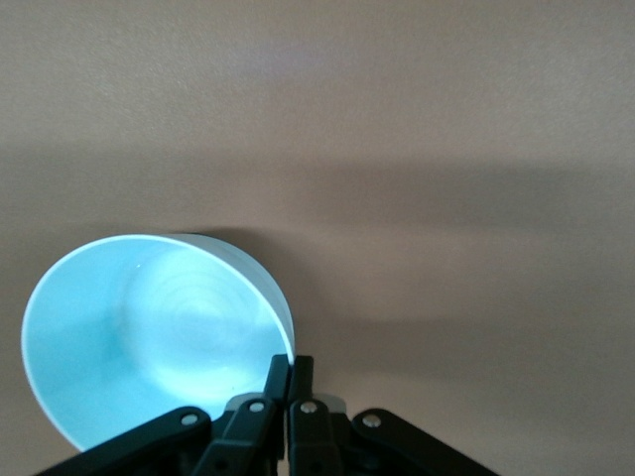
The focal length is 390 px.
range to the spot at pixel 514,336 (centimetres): 19.6
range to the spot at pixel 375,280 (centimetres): 19.0
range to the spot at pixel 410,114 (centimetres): 16.9
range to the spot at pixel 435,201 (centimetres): 17.9
